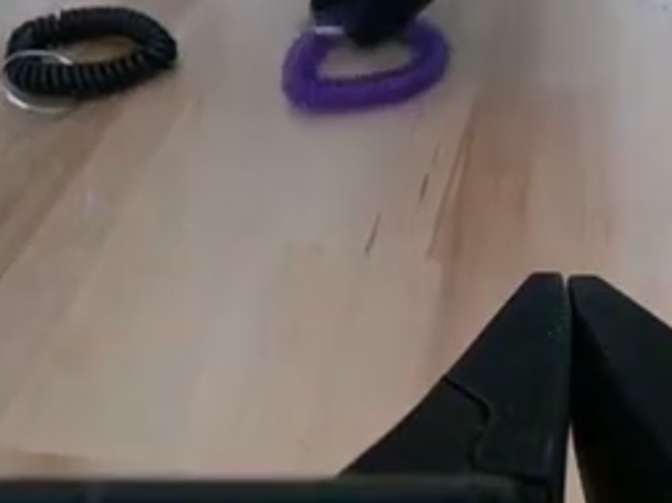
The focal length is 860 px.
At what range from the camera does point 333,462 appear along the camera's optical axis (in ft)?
0.63

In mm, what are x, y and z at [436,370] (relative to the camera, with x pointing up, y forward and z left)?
(-28, 204, -24)

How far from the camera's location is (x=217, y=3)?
0.32 meters

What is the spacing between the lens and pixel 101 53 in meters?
0.30

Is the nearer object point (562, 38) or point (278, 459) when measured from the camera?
point (278, 459)

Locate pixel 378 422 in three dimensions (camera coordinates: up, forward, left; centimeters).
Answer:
(-3.8, 19.8, -1.0)

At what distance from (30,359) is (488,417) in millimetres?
176

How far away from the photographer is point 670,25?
0.28 metres

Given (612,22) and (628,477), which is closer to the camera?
(628,477)

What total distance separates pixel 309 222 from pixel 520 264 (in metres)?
0.06

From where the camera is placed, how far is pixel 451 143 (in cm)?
25.4

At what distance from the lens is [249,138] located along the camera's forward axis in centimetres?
26.7

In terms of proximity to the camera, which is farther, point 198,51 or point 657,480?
point 198,51

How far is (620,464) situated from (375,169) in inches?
7.17

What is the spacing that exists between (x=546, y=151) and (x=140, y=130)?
12.5 cm

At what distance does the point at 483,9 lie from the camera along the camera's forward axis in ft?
0.98

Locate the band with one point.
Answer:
(367, 67)

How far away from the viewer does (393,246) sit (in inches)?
9.10
